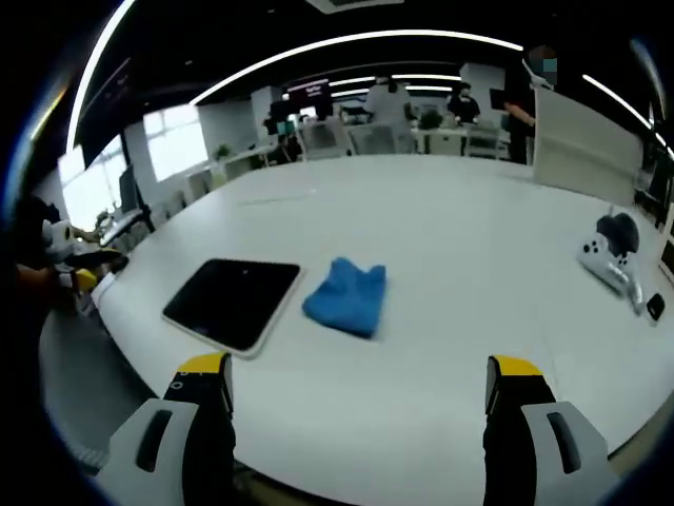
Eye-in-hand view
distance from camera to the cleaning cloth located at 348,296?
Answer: approx. 24.9 centimetres
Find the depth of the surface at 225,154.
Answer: approx. 368.2 centimetres
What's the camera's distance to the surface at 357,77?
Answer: approx. 426.8 centimetres
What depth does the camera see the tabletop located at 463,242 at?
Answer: approx. 33.3 centimetres
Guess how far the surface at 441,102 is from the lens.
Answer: approx. 398.8 centimetres
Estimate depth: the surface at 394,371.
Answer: approx. 18.2 centimetres
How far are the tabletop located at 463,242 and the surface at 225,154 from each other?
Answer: approx. 478.7 centimetres
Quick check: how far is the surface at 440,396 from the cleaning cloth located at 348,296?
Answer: approx. 14.6 centimetres
